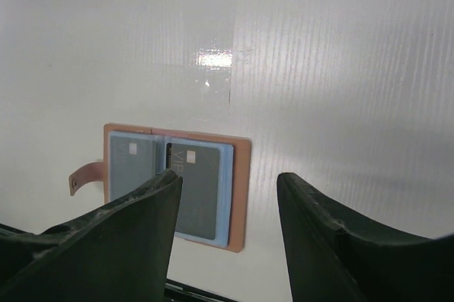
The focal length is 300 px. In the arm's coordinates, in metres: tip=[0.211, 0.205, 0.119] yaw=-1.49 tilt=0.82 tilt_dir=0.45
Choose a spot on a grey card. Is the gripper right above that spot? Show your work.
Grey card: pixel (194, 162)
Where the gripper would land: (276, 148)
Offset right in the image ≈ -0.074 m
Offset up in the image ≈ -0.016 m
Image right, in the arm's axes = (cos(yaw), sin(yaw)) = (cos(-1.49), sin(-1.49)) = (0.081, -0.997)
Image up, in the arm's axes = (-sin(yaw), cos(yaw)) = (0.997, 0.081)
Move = offset right * image right + offset up * image up = -0.074 * (0.081, -0.997) + (-0.016) * (0.997, 0.081) = (-0.022, 0.072) m
New position = tip + move = (0.211, 0.205) + (-0.022, 0.072) = (0.189, 0.277) m
Distance to move = sqrt((-0.022)^2 + 0.072^2) = 0.075 m
Lined up (within 0.02 m)? 0.075 >= 0.02, so no
